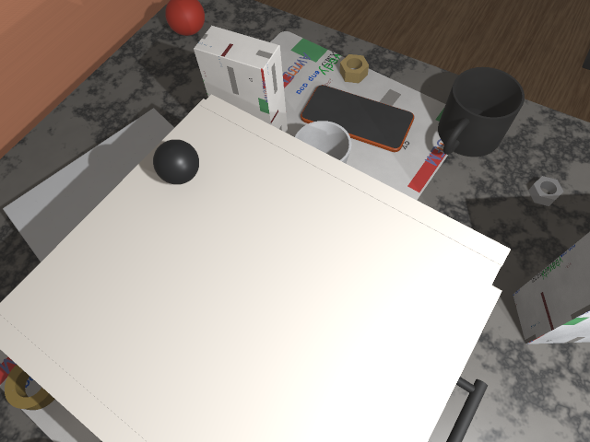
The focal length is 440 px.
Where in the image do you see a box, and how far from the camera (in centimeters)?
(243, 74), 48.1 centimeters

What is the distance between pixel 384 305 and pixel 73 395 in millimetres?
241

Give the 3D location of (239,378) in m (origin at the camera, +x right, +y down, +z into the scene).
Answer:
(-0.041, 0.115, 0.324)

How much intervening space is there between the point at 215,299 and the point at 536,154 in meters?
0.502

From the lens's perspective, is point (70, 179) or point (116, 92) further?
point (116, 92)

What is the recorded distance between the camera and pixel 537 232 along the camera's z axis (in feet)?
1.840

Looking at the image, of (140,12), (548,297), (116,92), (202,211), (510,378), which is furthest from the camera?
(140,12)

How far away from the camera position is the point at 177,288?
0.358 meters

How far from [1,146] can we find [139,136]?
31.1 cm

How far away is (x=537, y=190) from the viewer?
0.570 meters

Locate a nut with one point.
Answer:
(548, 186)

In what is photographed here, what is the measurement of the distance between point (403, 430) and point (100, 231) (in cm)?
29.0

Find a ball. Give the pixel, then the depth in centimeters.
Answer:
[176,161], 37.3 centimeters

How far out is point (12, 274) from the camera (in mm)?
566

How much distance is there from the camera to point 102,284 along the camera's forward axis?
1.192 feet

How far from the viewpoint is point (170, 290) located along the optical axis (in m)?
0.358

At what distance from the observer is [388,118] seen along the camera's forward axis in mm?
645

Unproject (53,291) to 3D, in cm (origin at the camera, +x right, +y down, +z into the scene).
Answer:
(-19.8, 5.8, 36.2)

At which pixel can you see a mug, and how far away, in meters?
[483, 100], 0.633 meters

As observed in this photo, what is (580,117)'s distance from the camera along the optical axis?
60.02 inches

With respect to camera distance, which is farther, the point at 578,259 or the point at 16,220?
the point at 16,220
